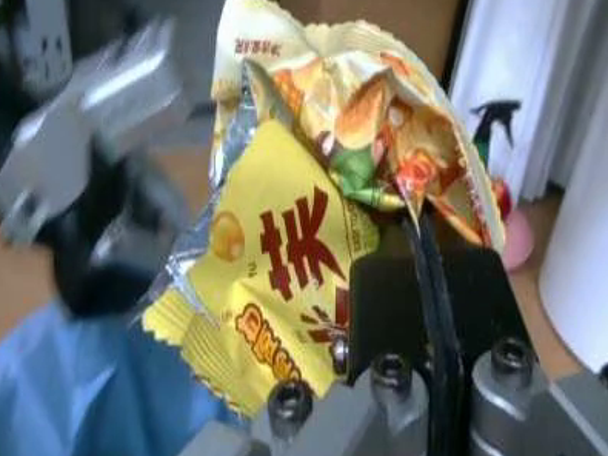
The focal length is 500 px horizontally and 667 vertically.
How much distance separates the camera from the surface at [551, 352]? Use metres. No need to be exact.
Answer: 0.83 metres or so.
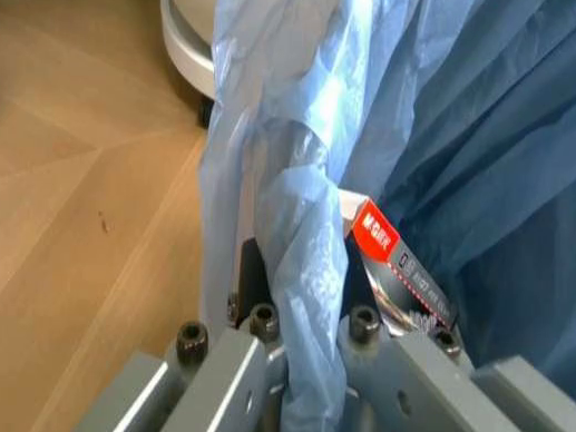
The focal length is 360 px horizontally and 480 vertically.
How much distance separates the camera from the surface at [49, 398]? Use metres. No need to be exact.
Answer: 0.44 metres or so.
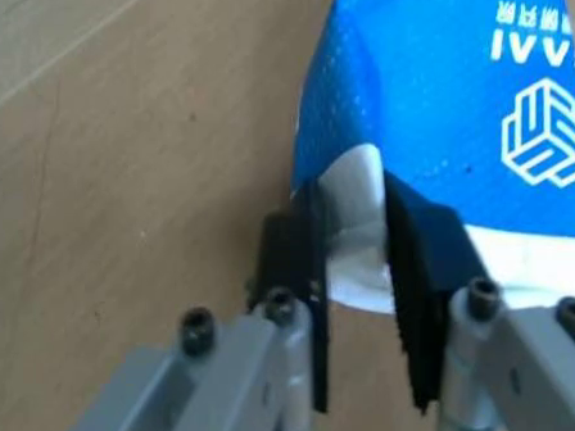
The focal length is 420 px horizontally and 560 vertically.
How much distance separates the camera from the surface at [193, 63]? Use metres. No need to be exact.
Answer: 0.18 metres or so.
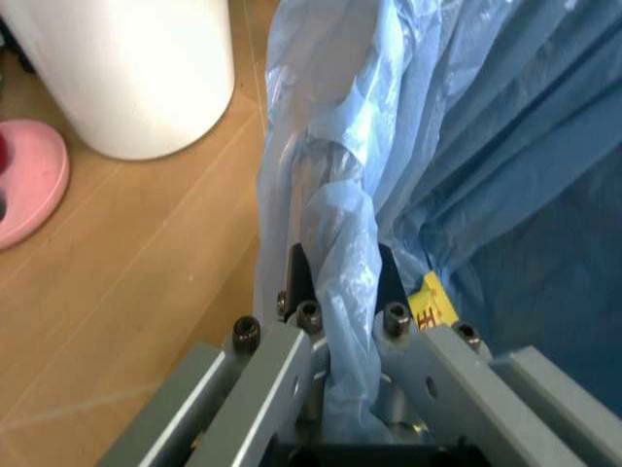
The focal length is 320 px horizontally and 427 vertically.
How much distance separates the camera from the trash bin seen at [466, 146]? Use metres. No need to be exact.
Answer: 0.21 metres or so.
